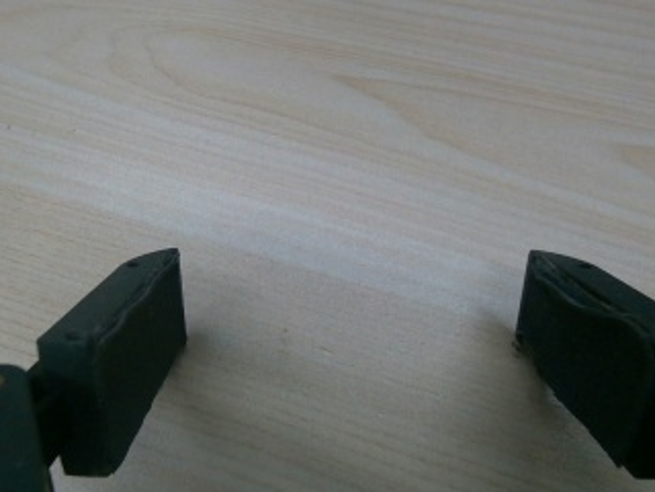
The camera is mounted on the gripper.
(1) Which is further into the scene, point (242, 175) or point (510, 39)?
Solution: point (510, 39)
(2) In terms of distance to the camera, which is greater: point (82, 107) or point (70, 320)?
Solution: point (82, 107)
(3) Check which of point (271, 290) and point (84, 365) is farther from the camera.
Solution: point (271, 290)
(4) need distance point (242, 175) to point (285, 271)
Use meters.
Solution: 0.033
